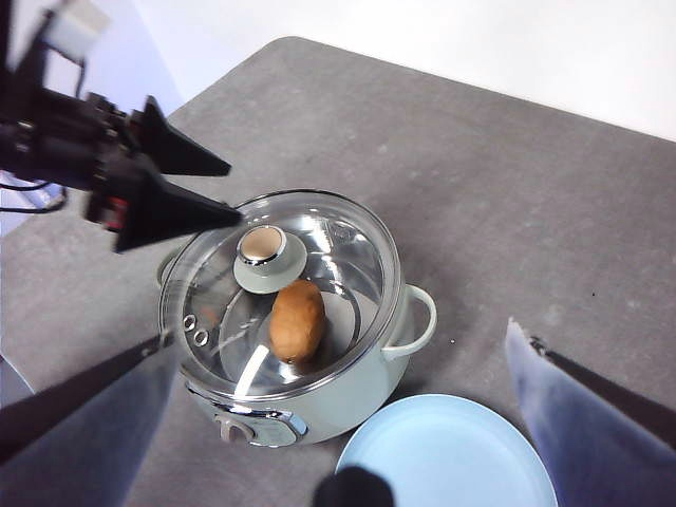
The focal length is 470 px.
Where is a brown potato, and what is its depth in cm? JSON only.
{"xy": [299, 319], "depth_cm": 47.1}
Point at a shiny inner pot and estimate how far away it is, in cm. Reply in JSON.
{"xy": [219, 321], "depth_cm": 54.3}
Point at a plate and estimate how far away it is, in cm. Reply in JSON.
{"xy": [442, 449], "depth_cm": 47.0}
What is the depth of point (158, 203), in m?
0.338
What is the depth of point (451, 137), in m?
0.746
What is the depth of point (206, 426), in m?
0.532
